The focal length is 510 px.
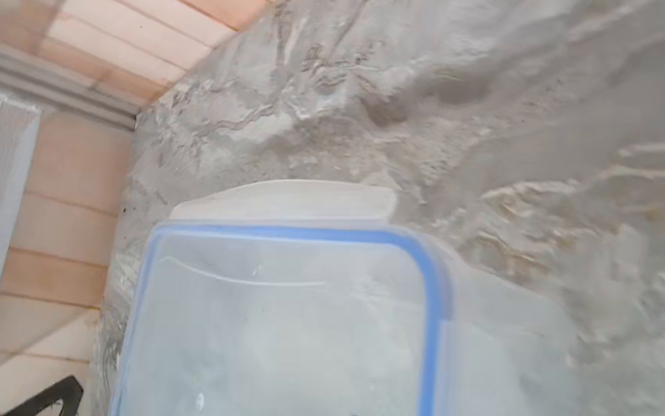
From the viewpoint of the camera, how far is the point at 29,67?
0.627 meters

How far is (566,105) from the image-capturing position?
0.232m

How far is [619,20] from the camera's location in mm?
222

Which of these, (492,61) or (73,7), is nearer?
(492,61)

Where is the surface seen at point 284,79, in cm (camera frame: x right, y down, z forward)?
(-4.2, -9.9, 40.9)

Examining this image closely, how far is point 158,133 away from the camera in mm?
619

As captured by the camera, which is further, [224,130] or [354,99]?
[224,130]

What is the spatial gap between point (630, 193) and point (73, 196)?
658 millimetres

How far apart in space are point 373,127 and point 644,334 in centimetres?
16.8

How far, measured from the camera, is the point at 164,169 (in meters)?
0.576

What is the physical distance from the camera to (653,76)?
0.687 ft

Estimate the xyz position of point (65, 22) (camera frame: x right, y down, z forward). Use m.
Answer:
(-0.315, -0.203, 0.539)

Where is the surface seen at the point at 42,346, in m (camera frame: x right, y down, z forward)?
(-0.384, 0.170, 0.627)

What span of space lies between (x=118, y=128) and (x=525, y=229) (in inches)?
25.15

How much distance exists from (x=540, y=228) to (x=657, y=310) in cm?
4.8

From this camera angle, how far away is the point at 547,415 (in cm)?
21.5

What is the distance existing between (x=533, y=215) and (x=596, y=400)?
0.068 m

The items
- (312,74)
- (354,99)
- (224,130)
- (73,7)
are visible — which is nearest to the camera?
(354,99)

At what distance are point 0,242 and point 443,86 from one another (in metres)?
0.513

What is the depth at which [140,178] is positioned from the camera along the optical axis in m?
0.633

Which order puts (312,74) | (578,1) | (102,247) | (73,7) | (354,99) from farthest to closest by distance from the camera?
1. (102,247)
2. (73,7)
3. (312,74)
4. (354,99)
5. (578,1)

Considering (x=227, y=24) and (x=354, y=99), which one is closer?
(x=354, y=99)

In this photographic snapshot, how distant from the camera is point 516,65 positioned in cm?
25.3
